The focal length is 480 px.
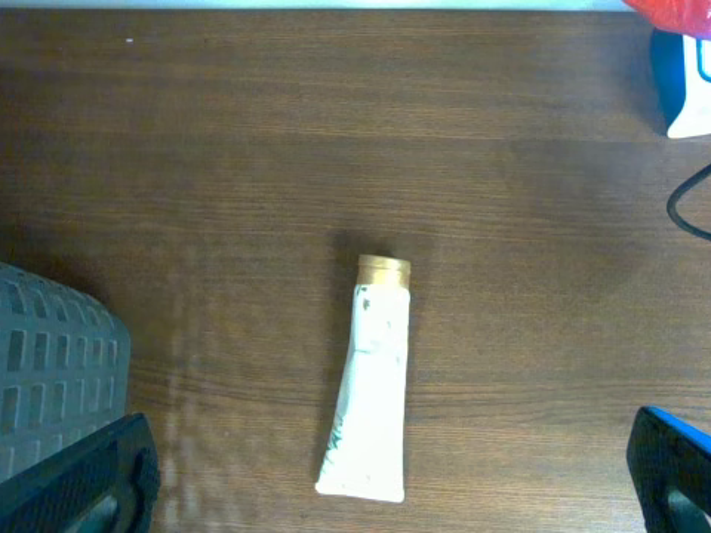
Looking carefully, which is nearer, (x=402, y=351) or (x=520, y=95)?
(x=402, y=351)

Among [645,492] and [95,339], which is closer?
[645,492]

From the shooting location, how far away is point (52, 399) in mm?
357

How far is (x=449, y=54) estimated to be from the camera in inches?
19.72

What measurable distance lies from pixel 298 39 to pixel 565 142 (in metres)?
0.303

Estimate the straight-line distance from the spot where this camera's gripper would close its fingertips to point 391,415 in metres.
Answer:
0.337

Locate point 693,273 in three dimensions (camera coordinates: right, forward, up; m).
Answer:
(0.322, 0.429, -0.006)

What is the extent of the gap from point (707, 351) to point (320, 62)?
0.477 m

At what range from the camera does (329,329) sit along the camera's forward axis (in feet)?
1.513

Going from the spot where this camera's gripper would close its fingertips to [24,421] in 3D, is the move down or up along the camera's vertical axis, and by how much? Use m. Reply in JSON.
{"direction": "down", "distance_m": 0.066}

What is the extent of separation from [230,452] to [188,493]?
5.2cm

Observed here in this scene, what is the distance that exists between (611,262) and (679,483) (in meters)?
0.420

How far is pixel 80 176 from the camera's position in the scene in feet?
1.715

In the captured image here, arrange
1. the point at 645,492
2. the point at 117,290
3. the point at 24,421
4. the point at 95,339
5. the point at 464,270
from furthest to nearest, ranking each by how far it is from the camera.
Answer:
the point at 117,290 > the point at 464,270 > the point at 95,339 > the point at 24,421 > the point at 645,492

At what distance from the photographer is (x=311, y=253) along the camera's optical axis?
47.7 centimetres

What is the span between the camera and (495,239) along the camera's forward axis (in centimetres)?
45.8

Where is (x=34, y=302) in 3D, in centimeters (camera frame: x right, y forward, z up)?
(-21.5, 34.0, -2.4)

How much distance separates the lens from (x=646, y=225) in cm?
44.3

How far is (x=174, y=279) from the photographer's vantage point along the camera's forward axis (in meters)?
0.489

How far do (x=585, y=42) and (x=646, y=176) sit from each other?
0.158 meters

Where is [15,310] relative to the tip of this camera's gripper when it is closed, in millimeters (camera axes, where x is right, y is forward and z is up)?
(-220, 224, 6)

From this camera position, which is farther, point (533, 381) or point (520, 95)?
point (520, 95)

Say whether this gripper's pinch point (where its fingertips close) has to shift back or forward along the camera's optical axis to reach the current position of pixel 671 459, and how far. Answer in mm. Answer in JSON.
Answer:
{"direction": "back", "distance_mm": 23}

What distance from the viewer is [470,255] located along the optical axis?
45.8 cm

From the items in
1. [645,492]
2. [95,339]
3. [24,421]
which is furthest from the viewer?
[95,339]

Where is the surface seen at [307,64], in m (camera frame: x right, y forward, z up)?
(-0.050, 0.518, 0.215)
